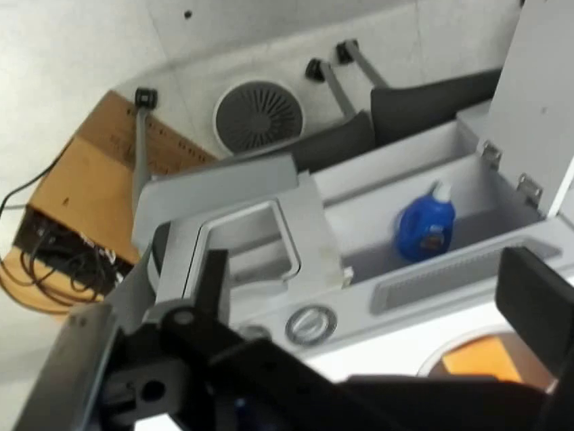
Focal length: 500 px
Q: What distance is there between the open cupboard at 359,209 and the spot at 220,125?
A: 0.663 metres
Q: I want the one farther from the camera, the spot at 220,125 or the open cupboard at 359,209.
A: The spot at 220,125
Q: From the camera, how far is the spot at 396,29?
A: 1.223 metres
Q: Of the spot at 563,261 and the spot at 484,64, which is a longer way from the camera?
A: The spot at 484,64
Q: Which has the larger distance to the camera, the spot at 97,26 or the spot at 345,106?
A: The spot at 97,26
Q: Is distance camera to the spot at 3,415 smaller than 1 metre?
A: No
